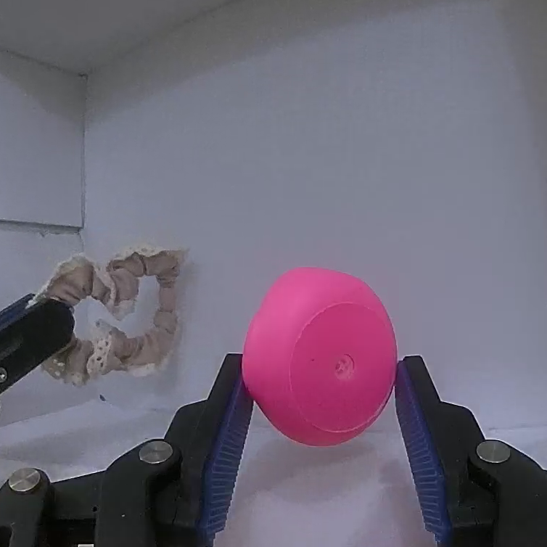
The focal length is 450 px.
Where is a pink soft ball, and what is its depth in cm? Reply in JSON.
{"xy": [319, 360], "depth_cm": 10.6}
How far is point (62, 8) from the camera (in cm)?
17.5
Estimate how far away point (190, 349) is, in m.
0.208
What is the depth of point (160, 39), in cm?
22.4
